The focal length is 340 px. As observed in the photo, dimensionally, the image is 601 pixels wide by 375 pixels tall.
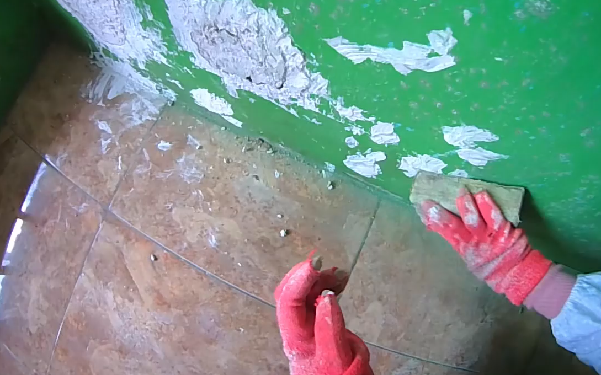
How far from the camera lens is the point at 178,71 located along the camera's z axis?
45.1 centimetres

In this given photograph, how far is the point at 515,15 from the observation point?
0.506ft

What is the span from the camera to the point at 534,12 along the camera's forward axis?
0.144 metres

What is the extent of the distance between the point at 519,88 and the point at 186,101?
510mm

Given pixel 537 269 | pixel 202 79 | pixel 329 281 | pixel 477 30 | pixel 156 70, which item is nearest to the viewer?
pixel 477 30

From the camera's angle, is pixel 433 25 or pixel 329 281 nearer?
pixel 433 25

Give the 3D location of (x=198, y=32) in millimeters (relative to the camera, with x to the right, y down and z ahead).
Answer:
(-118, -168, 336)

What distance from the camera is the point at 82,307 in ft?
1.539

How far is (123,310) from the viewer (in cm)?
47.2

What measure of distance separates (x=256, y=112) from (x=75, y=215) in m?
0.375

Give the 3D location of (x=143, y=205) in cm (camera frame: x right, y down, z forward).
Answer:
(-25.7, 3.7, 51.5)

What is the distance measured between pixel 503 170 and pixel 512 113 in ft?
0.359

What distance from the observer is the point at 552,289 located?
0.944 ft

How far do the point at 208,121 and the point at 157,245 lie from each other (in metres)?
0.224

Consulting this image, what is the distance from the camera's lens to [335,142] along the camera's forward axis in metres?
0.451

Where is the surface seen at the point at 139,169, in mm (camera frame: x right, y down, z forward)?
(-272, -23, 527)

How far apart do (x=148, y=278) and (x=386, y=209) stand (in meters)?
0.397

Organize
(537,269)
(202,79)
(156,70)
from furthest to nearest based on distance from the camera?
(156,70), (202,79), (537,269)

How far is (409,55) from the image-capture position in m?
0.235

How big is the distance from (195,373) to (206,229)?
237mm

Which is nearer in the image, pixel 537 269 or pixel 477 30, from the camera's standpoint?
pixel 477 30

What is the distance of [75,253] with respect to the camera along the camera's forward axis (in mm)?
489

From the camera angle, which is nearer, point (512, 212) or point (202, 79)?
point (512, 212)
